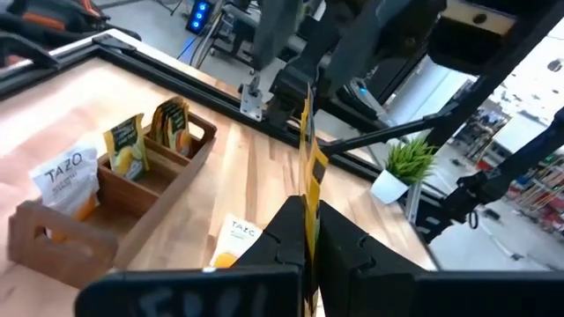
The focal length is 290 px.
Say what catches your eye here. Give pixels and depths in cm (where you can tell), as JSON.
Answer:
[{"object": "sachet", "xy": [307, 204]}, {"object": "wooden box", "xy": [115, 198], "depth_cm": 28.0}]

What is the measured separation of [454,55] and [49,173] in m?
0.281

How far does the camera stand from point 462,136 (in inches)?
188.07

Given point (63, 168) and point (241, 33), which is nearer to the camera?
point (63, 168)

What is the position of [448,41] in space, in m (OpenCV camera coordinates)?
(0.098, -0.072, 0.170)

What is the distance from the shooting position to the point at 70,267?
0.214 meters

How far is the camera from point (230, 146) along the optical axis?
0.516 metres

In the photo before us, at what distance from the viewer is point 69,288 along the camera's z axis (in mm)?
223

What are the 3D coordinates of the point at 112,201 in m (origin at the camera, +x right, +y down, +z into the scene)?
(-0.171, 0.040, 0.282)

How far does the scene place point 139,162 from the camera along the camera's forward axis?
32.6 cm

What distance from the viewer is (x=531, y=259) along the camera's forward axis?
3741 mm

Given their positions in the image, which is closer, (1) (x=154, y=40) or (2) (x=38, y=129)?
(2) (x=38, y=129)

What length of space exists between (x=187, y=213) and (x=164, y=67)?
382 mm

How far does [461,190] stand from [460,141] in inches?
185.42

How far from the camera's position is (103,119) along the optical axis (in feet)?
1.304

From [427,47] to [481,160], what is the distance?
5.653 metres

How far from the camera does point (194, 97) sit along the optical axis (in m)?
0.578

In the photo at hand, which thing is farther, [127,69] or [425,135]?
[425,135]
